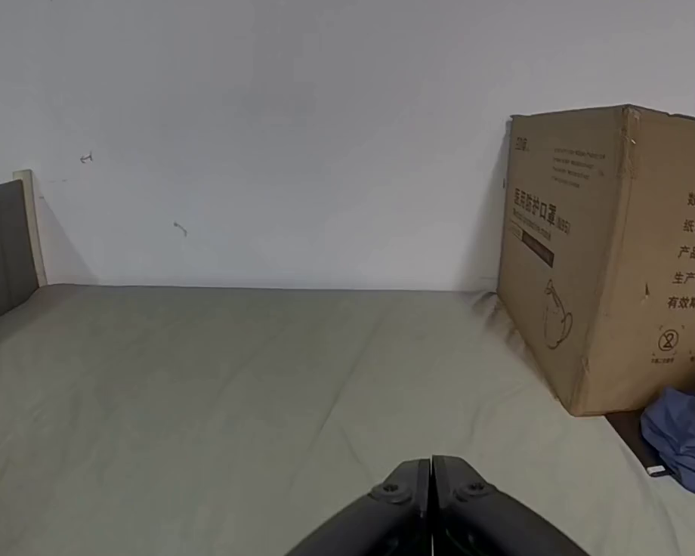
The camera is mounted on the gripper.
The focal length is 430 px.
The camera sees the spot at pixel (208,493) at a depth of 0.5 metres.
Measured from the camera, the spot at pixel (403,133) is 1.1 metres away.
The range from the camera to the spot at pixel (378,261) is 1.2 metres.
